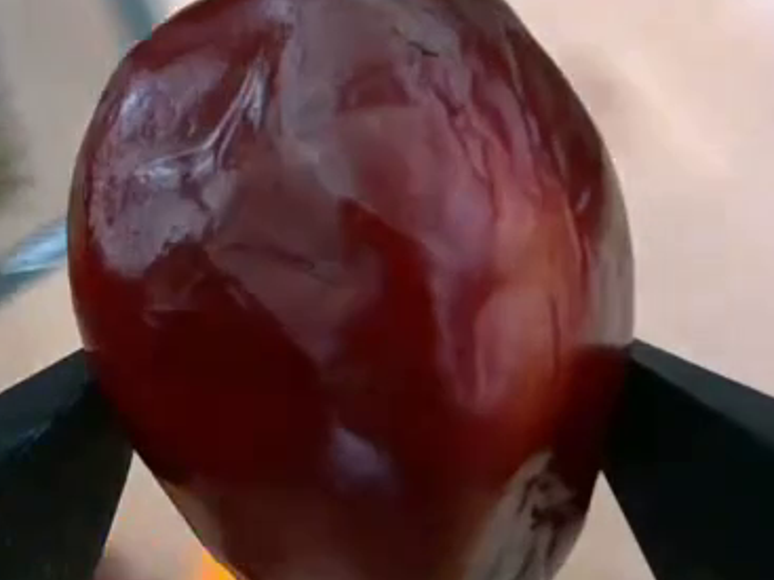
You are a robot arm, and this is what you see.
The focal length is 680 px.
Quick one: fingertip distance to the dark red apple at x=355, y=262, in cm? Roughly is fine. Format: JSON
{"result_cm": 5}

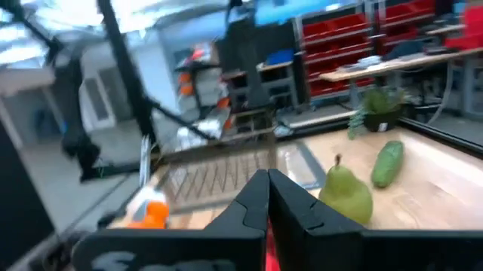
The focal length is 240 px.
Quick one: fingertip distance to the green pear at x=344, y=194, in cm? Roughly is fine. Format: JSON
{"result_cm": 25}

